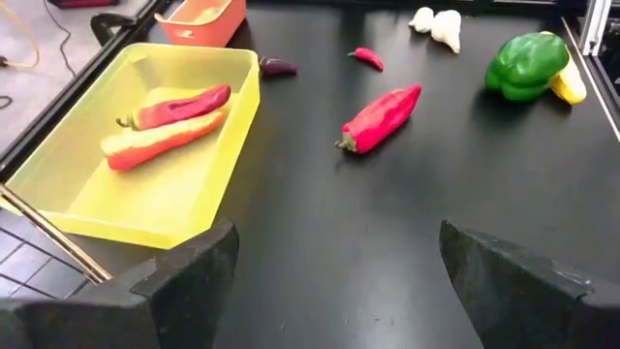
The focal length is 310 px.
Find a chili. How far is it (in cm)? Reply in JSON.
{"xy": [381, 117], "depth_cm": 36.8}
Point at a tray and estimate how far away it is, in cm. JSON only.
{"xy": [58, 154], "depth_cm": 33.1}
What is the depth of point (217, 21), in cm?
46.3
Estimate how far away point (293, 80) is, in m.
0.458
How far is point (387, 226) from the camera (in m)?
0.323
